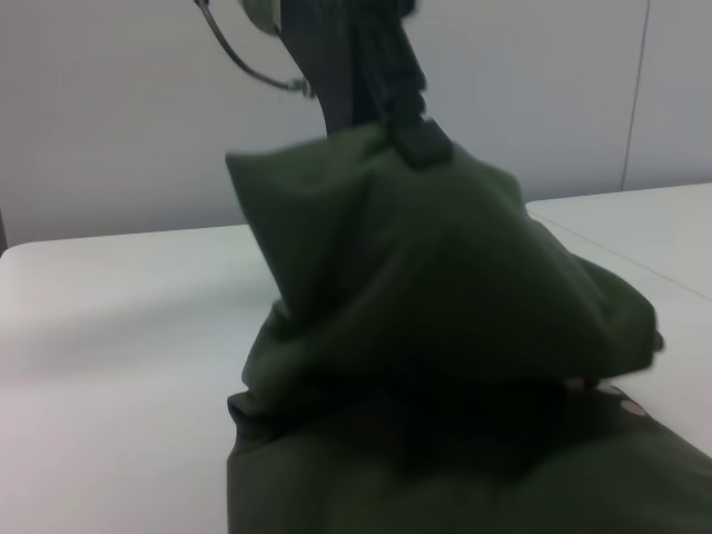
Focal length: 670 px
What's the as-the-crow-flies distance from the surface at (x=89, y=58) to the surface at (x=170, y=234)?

0.203 metres

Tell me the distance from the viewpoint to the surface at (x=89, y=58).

0.724 metres

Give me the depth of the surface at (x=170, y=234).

0.743 metres

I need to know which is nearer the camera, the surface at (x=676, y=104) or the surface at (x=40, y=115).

the surface at (x=40, y=115)

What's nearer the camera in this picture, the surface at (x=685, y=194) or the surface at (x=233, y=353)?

the surface at (x=233, y=353)

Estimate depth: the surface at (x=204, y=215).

0.818 metres

